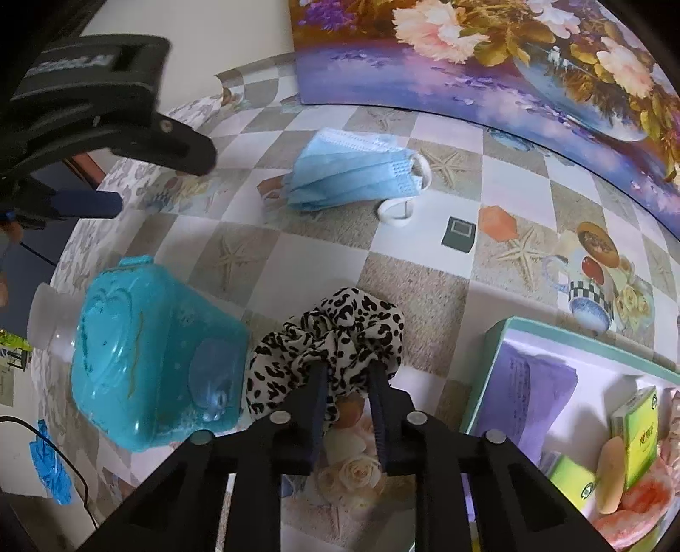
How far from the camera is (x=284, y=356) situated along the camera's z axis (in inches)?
4.93

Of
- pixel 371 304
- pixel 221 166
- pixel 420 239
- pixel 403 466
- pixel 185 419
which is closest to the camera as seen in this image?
pixel 403 466

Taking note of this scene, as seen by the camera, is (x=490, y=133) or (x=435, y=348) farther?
(x=490, y=133)

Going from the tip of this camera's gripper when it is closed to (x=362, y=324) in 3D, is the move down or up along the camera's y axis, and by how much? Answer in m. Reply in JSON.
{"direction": "up", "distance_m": 0.024}

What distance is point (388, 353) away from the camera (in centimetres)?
12.7

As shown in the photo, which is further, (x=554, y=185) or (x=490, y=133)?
(x=490, y=133)

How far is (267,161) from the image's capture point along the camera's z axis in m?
0.215

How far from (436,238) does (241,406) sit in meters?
0.164

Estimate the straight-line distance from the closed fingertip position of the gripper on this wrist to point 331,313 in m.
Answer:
0.031

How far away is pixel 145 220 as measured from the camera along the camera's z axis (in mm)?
232

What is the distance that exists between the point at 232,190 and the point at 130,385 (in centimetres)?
19.7

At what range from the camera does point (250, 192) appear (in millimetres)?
204

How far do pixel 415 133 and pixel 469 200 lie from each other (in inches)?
3.57

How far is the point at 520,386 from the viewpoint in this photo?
0.097 m

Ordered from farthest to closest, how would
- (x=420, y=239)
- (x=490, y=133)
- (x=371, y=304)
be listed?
(x=490, y=133), (x=420, y=239), (x=371, y=304)

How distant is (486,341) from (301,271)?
121 mm

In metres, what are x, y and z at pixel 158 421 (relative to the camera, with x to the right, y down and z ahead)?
(-0.070, 0.046, 0.072)

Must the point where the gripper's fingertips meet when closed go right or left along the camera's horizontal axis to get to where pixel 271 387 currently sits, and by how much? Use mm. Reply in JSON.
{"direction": "left", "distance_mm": 36}

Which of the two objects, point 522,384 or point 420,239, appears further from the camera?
point 420,239

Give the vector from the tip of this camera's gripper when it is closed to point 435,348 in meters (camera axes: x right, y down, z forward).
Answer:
(0.050, -0.009, 0.008)

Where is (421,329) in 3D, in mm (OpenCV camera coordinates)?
(43, 17, 143)

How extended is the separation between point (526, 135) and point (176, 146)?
286mm

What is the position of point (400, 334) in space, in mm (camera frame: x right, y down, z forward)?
(29, 19, 133)

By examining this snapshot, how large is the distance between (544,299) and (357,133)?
0.685 ft

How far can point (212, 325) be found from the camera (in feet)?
0.377

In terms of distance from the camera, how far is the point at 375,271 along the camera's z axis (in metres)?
0.159

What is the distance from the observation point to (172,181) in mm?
245
